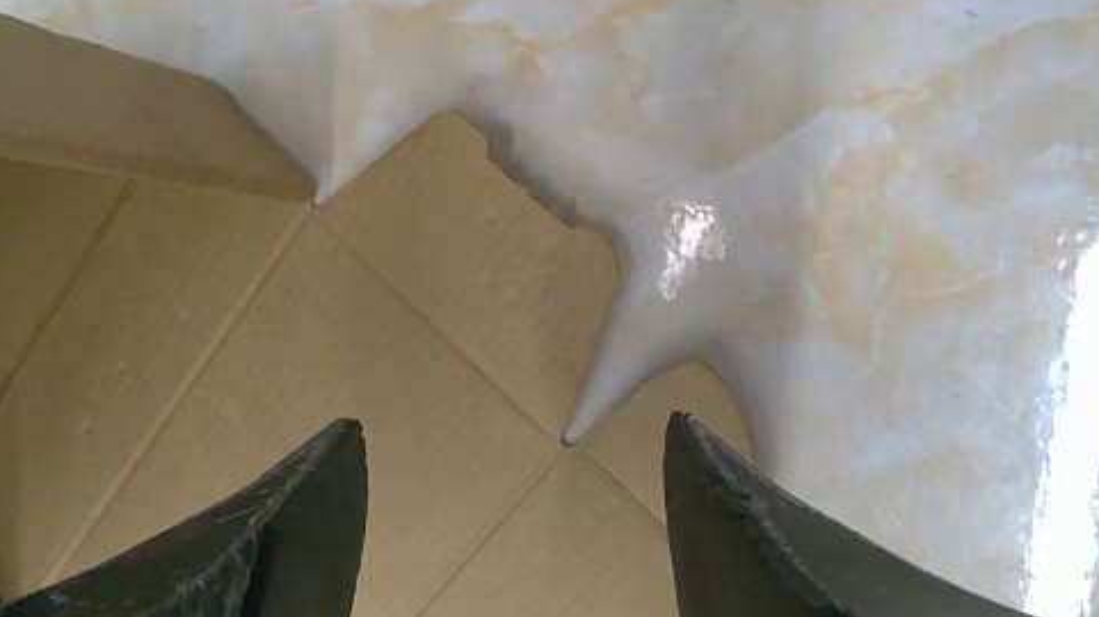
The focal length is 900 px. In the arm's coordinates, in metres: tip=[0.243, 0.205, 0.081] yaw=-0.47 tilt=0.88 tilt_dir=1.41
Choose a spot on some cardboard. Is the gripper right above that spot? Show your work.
Cardboard: pixel (90, 307)
Where the gripper would land: (618, 386)
Error right in the picture: about -0.158 m
Error up in the picture: about 0.015 m
Picture right, in the arm's axes = (cos(yaw), sin(yaw)) = (cos(-0.47), sin(-0.47)) = (0.892, -0.453)
Picture up, in the arm's axes = (-sin(yaw), cos(yaw)) = (0.453, 0.892)
Move = error right * picture right + error up * picture up = -0.158 * (0.892, -0.453) + 0.015 * (0.453, 0.892) = (-0.134, 0.085) m
New position = tip + move = (0.243, 0.205) + (-0.134, 0.085) = (0.109, 0.290) m
Distance to move = sqrt((-0.134)^2 + 0.085^2) = 0.159 m
Lined up (within 0.02 m)? 0.159 >= 0.02, so no
